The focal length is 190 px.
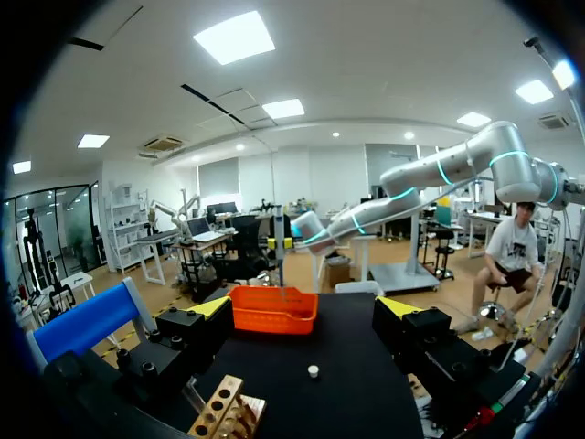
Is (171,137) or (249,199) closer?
(171,137)

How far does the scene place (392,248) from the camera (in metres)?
3.710

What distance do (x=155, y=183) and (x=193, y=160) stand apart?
1.285 metres

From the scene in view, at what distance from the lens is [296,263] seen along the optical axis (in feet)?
10.725

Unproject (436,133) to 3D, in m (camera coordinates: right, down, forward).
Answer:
(3.139, -2.216, 3.329)

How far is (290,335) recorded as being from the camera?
500 millimetres

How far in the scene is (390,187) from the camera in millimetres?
580

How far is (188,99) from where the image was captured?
1.822 meters

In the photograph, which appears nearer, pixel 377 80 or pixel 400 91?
pixel 377 80

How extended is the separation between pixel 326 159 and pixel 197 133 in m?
3.287

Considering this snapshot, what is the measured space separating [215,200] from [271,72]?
172.97 inches

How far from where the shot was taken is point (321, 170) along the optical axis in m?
4.998

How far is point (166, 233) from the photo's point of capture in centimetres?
284.1

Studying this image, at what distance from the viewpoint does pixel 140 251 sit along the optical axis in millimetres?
2426

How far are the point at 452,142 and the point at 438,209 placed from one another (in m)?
3.505

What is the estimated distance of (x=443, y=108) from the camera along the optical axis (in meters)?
2.181

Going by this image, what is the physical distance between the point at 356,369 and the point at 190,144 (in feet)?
15.924

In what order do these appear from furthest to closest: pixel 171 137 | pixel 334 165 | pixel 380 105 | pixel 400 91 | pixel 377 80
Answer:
pixel 334 165
pixel 171 137
pixel 380 105
pixel 400 91
pixel 377 80

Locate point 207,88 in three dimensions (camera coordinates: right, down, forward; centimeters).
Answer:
(-116.2, -173.7, 171.8)

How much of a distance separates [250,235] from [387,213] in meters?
1.602

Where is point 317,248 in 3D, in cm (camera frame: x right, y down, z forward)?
(6.2, 7.8, 77.1)

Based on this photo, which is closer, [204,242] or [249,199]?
[204,242]

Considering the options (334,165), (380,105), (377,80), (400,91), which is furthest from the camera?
(334,165)
